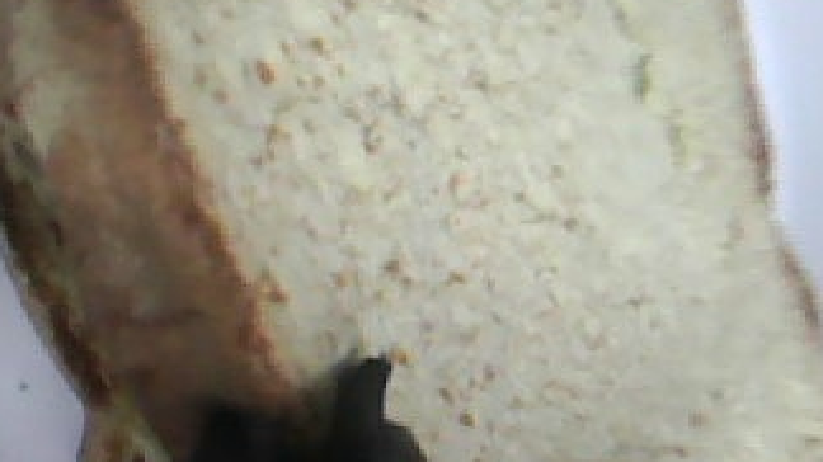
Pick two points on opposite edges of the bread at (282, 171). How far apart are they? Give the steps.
Real span: about 10.1 cm
Edge pixels: (5, 246), (746, 47)
Span in pixels = sqrt((746 - 5)^2 + (246 - 47)^2) = 767 px
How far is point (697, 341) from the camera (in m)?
0.15
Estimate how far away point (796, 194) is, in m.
0.22
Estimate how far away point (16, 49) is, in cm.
12.2
